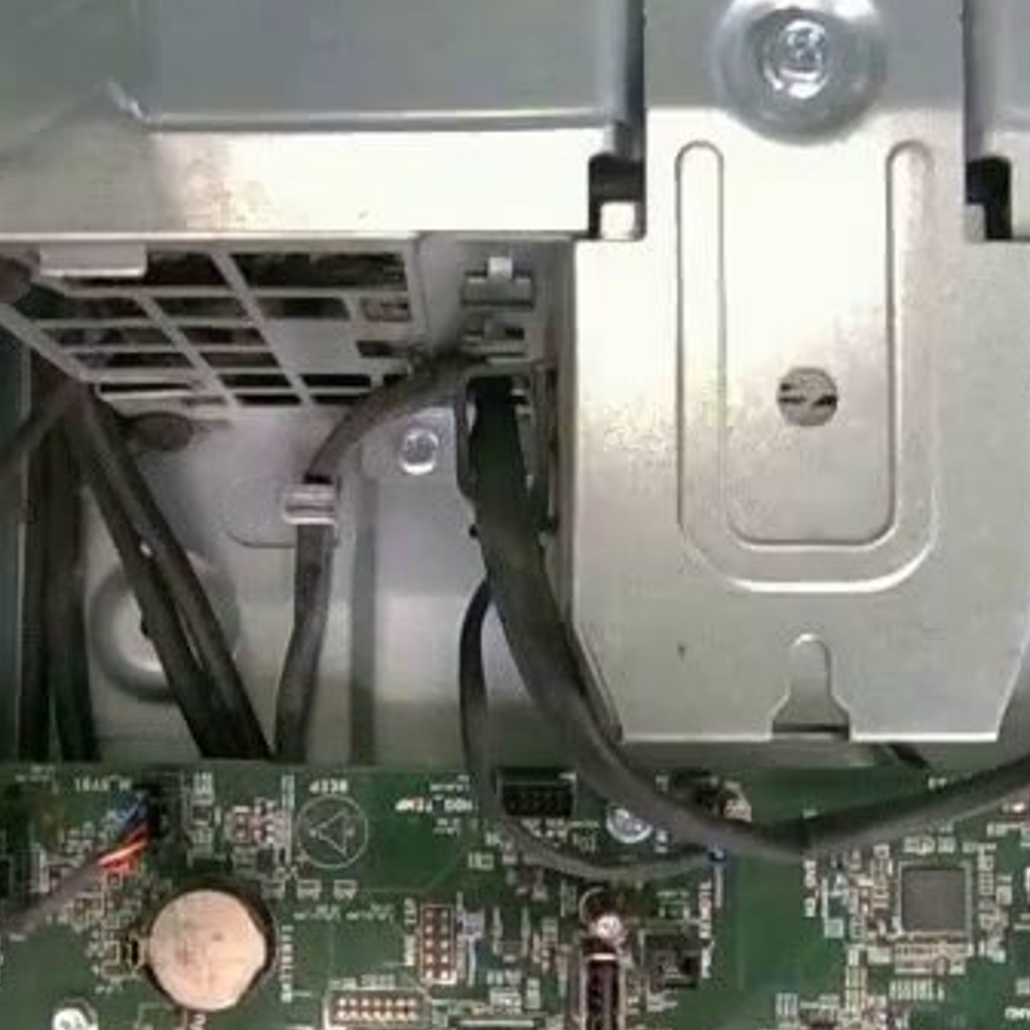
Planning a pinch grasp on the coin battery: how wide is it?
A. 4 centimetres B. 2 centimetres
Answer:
B
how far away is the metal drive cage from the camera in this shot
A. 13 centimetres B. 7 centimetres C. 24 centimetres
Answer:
A
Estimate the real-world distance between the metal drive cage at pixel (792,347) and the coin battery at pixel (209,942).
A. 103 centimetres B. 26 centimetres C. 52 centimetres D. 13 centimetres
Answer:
D
